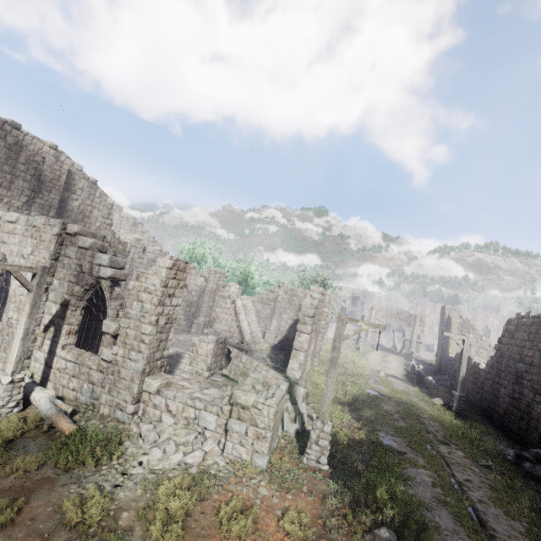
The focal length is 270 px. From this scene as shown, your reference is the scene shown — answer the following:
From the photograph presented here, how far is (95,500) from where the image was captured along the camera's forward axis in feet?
18.4

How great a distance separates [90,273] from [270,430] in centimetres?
885

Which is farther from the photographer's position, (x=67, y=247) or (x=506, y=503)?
(x=67, y=247)

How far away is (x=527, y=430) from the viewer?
1364 centimetres

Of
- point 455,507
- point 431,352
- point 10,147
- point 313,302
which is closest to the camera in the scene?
point 455,507

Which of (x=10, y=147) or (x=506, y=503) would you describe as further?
(x=10, y=147)

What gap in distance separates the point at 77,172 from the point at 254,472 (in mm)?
24110

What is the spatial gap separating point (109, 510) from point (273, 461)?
13.9 feet

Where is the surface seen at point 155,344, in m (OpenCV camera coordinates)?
(-4.04, 2.61, 9.54)

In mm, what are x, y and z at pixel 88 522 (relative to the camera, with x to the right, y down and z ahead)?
(-3504, 4854, 5203)

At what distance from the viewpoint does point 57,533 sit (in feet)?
16.3

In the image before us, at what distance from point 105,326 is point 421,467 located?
12.3 metres

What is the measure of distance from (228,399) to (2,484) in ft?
23.2

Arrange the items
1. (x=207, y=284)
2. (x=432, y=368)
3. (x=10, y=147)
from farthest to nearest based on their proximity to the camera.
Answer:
(x=432, y=368), (x=207, y=284), (x=10, y=147)

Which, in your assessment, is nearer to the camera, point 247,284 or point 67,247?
point 67,247

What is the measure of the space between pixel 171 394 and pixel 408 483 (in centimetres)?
798

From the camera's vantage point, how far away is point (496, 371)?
17.2 metres

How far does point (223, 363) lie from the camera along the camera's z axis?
614 inches

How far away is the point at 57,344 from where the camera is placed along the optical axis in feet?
34.5

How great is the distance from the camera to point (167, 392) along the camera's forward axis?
908 cm

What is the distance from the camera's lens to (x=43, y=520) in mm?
5195

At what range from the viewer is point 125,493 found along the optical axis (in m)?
6.10

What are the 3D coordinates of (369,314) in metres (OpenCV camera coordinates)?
(14.38, 6.30, 39.16)
